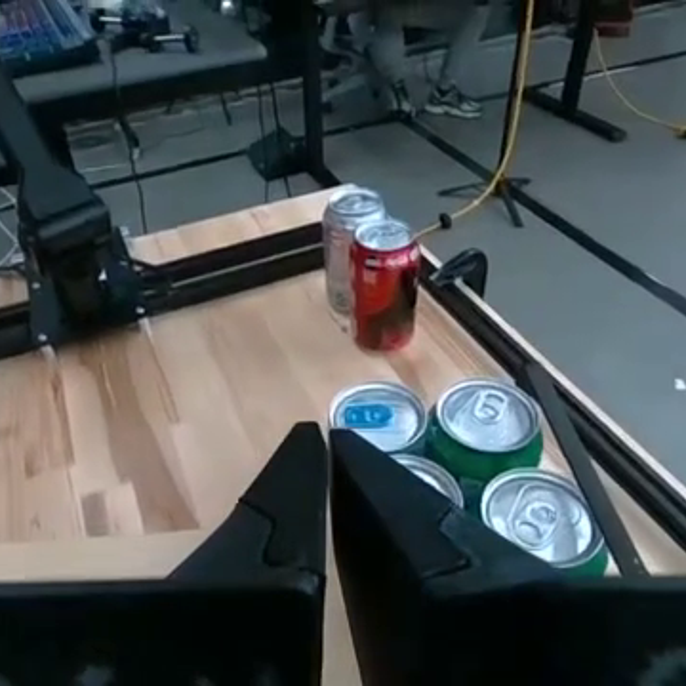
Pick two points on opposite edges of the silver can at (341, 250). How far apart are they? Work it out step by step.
Actual span ≈ 11.7 cm
Endpoints: (326, 291), (364, 189)
Span in the image = √((364 - 326)² + (291 - 189)²) = 109 px
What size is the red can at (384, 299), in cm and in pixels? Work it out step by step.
Actual span ≈ 12.8 cm
Endpoints: (384, 220), (384, 349)
Span in the image = 349 - 220 = 129 px
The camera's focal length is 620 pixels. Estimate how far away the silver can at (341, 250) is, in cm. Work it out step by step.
Depth = focal length · actual span / span in the image = 620 · 11.7 / 109 = 66.6 cm
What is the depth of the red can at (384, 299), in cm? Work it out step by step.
Depth = focal length · actual span / span in the image = 620 · 12.8 / 129 = 61.5 cm
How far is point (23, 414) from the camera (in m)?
0.605
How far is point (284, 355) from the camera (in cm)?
64.2
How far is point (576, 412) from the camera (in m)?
0.538
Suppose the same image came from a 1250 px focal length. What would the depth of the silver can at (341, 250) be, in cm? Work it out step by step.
Depth = focal length · actual span / span in the image = 1250 · 11.7 / 109 = 134.2 cm
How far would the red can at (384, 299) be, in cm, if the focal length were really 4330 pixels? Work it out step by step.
Depth = focal length · actual span / span in the image = 4330 · 12.8 / 129 = 429.6 cm
